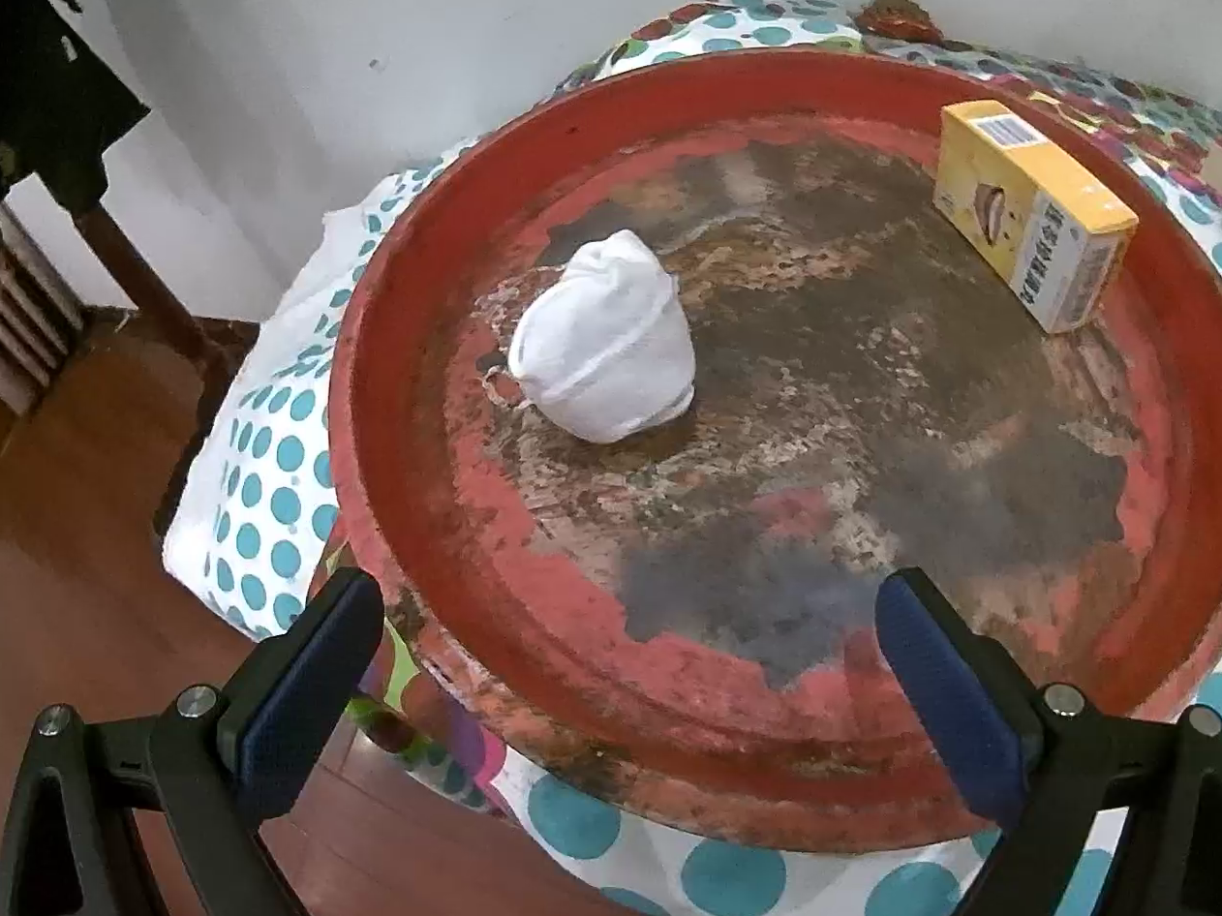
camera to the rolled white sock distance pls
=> 154 mm.
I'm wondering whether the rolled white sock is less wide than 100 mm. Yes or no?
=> Yes.
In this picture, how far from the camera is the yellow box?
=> 165 mm.
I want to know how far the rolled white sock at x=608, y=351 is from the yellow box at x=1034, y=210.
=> 156 mm.
